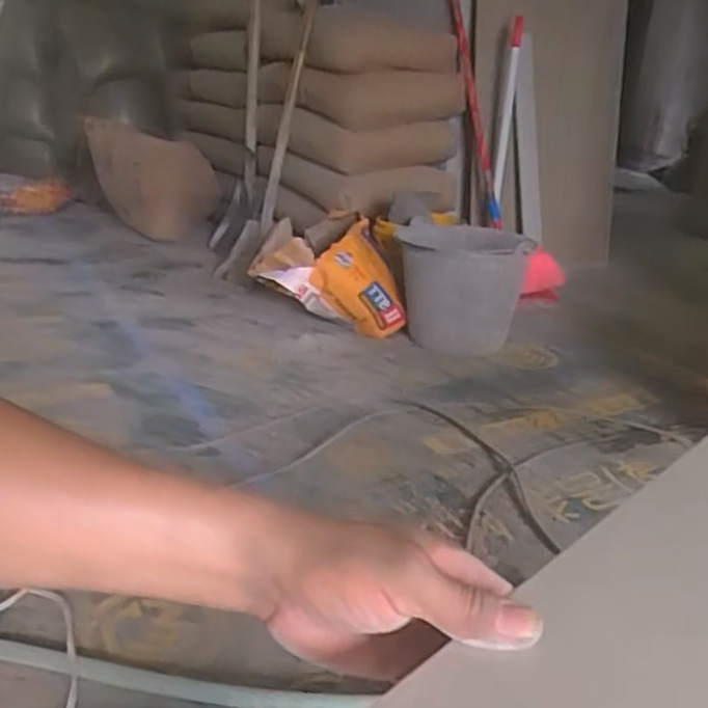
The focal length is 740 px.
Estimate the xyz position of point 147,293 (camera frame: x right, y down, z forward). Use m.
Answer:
(-0.550, -0.162, 1.974)

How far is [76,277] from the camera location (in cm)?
211.9

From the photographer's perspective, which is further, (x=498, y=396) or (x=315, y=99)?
(x=315, y=99)

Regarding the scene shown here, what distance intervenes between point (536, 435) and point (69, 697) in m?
0.87

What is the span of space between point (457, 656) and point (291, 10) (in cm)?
217.0

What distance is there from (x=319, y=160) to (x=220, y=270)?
1.409 feet

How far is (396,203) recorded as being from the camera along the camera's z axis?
80.57 inches

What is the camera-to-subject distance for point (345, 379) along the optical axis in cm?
151.7

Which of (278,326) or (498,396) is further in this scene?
(278,326)

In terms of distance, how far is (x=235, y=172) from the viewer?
2.54 metres

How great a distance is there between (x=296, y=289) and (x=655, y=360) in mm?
907

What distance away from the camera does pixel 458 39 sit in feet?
6.59

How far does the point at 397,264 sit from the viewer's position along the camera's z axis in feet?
5.48

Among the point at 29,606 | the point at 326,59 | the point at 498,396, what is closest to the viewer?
the point at 29,606

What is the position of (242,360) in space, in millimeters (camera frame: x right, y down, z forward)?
(-235, 14, 1555)

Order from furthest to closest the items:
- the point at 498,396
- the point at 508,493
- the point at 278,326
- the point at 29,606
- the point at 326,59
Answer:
the point at 326,59 → the point at 278,326 → the point at 498,396 → the point at 508,493 → the point at 29,606

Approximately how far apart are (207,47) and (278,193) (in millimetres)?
673

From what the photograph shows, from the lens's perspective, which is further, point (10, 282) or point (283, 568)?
point (10, 282)

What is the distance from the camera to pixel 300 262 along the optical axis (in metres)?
1.68

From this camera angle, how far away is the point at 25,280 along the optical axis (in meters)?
2.05

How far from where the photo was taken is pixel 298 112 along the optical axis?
215.4 cm

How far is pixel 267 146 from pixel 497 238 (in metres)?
0.89

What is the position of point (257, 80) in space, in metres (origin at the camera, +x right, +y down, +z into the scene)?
(-0.292, -0.831, 2.246)
